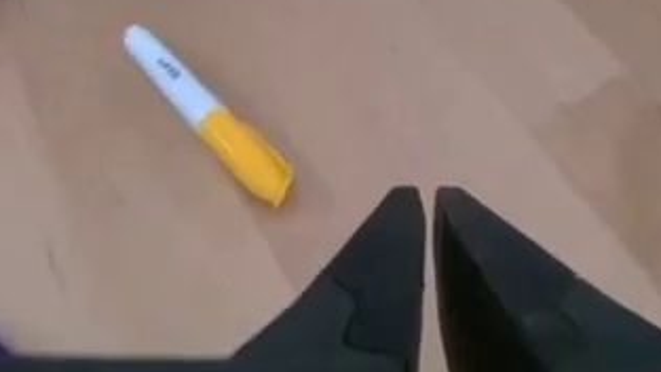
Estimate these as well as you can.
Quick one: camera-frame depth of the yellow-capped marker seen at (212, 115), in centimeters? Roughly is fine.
Estimated at 22 cm.

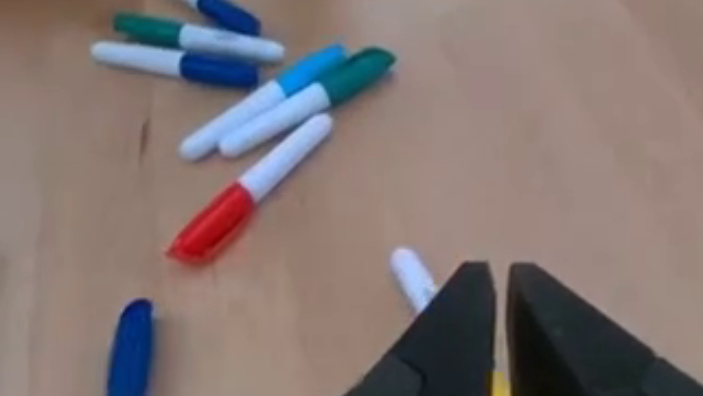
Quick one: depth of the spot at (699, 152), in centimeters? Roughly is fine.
Estimated at 29 cm.

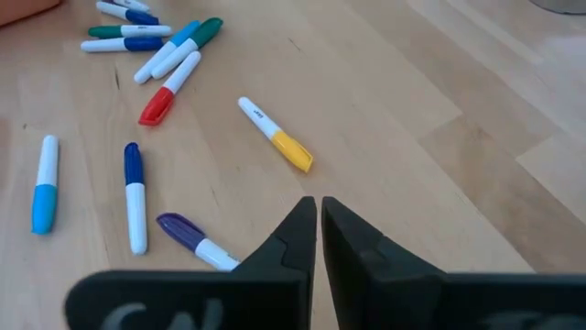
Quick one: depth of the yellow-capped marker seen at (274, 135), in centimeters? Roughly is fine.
Estimated at 23 cm.

